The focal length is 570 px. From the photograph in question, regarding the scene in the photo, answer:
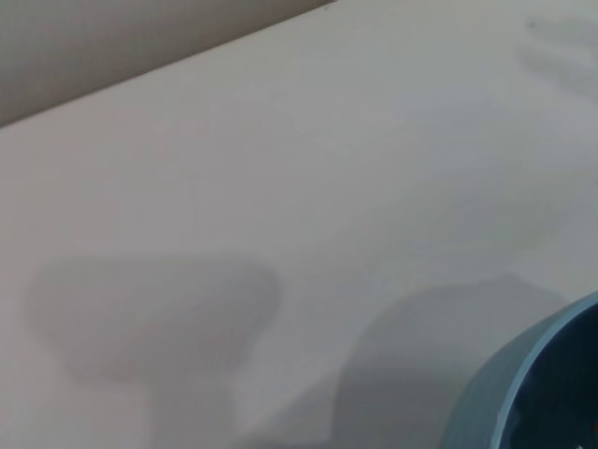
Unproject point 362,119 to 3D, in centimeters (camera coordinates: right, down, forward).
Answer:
(3.8, -6.0, 31.5)

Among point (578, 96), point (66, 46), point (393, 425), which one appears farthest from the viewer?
point (578, 96)

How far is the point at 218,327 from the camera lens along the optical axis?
0.801 ft

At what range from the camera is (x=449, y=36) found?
0.36m

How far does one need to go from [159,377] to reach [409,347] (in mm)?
109

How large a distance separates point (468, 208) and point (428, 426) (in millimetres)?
115

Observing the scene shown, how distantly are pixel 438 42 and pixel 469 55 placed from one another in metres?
0.02

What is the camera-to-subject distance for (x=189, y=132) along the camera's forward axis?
0.29 metres

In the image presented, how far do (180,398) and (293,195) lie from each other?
0.362 ft

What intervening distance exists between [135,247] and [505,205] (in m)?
0.19

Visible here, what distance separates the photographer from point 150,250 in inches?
10.07

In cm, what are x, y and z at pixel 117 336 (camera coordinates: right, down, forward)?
(-7.2, 4.5, 23.5)

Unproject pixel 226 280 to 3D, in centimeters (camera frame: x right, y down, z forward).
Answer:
(-3.0, 2.4, 25.5)

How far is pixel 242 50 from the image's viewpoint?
1.063 feet

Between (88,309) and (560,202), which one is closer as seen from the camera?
(88,309)

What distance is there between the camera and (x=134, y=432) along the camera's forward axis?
21.9 centimetres

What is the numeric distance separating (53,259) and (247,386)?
99 mm

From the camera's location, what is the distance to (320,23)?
345mm

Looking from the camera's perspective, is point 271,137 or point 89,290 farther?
point 271,137

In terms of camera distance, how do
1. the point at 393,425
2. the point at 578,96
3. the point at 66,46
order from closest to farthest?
the point at 393,425
the point at 66,46
the point at 578,96

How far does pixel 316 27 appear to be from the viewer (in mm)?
343

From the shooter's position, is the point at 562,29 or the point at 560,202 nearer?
the point at 560,202

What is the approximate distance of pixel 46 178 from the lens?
0.27 m
